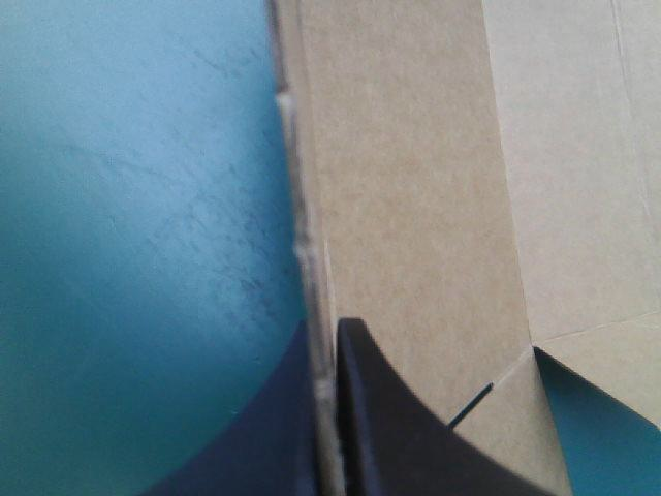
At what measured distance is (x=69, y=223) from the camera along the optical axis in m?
0.313

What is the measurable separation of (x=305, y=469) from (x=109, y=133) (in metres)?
0.311

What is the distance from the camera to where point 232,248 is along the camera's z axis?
320 millimetres

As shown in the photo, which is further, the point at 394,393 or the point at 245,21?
the point at 245,21

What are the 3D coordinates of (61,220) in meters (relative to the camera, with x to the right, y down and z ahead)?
(-0.161, -0.001, 0.313)

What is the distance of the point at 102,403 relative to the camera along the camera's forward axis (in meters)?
0.291

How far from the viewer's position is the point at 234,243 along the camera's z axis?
32.1 cm

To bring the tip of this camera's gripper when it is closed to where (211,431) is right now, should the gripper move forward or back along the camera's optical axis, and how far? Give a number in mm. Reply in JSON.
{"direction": "forward", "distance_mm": 173}

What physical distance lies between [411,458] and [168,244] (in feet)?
0.898

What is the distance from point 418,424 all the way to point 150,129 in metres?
0.302

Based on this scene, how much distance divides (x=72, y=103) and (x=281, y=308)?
7.39 inches

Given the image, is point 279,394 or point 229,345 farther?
point 229,345

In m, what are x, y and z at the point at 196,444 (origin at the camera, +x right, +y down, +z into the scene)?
(-0.073, 0.126, 0.291)

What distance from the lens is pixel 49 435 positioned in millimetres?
285

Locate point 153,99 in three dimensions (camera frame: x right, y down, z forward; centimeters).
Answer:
(-11.4, -8.1, 33.8)

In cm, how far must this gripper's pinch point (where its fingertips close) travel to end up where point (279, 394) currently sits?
3.8

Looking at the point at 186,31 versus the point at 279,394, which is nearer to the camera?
the point at 279,394

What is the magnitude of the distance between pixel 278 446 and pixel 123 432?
0.852ft

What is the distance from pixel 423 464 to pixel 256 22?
348mm

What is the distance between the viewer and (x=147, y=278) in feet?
1.017

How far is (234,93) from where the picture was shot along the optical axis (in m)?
0.346

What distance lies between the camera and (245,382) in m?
0.301

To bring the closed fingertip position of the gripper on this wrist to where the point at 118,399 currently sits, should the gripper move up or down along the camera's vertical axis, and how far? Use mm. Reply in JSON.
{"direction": "down", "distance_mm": 69}

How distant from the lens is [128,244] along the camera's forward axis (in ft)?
1.029

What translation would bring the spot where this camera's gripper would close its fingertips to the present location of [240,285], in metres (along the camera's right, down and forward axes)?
(-0.055, 0.007, 0.195)
